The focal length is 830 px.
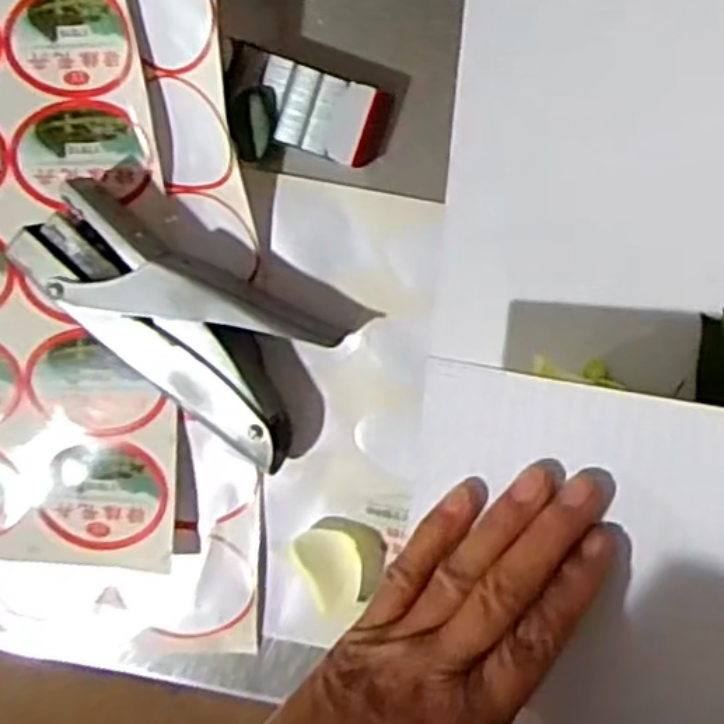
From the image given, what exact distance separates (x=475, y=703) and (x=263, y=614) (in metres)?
0.180

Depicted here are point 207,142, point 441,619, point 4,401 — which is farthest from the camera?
point 4,401

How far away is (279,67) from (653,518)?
24.3 centimetres

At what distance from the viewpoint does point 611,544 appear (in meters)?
0.293

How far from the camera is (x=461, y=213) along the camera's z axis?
32.9cm

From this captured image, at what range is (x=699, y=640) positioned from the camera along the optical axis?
296 mm

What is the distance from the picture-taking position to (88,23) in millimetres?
395

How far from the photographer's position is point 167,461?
16.99 inches

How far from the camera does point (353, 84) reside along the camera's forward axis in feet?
1.176

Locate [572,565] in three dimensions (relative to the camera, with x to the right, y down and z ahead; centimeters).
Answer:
(7.4, 6.9, 29.3)

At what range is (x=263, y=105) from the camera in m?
0.369

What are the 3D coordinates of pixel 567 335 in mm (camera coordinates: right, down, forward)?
(84, -11, 331)

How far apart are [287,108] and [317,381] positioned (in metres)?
0.126

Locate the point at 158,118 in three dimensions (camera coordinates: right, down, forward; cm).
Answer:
(-8.9, -11.2, 39.3)

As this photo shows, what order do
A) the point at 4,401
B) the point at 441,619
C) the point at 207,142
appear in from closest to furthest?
the point at 441,619 < the point at 207,142 < the point at 4,401

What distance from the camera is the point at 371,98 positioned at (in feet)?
1.169

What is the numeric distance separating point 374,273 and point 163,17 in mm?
145

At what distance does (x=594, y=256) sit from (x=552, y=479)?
0.090 metres

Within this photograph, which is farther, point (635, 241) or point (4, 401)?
point (4, 401)

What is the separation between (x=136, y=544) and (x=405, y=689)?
0.628 ft

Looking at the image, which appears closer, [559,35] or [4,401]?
[559,35]

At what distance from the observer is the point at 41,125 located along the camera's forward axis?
1.356ft
